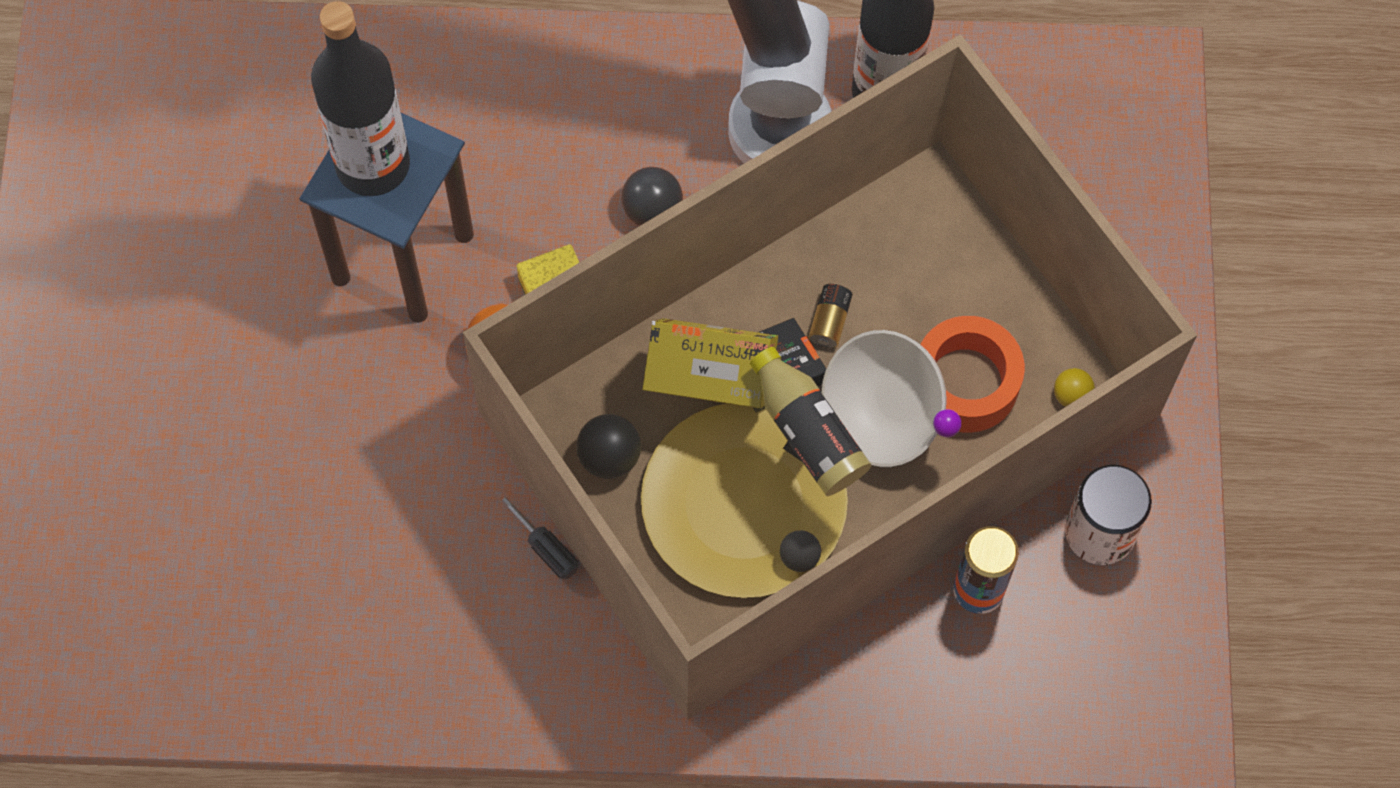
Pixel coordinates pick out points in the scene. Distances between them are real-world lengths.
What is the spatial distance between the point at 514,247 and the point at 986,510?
591mm

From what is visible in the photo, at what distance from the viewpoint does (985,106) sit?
9.200 feet

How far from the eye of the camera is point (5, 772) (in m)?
3.534

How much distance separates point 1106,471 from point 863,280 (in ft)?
1.186

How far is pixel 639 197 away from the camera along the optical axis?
2892mm

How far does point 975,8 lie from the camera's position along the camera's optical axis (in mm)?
3948

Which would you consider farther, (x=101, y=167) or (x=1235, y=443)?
(x=1235, y=443)

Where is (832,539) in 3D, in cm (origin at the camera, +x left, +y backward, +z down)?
(-13.7, -279.8, 15.0)

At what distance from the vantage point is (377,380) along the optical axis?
288.0cm

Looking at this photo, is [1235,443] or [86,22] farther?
[1235,443]

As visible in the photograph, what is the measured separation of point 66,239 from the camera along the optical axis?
293.8 centimetres

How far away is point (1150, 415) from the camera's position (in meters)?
2.846

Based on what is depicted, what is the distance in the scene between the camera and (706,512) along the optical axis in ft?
9.258

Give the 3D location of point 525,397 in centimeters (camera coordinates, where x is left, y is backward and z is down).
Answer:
(18.5, -287.1, 0.4)

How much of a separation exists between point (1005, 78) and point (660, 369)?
56.3 centimetres

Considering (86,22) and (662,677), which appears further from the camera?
(86,22)

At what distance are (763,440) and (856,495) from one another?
0.113 metres
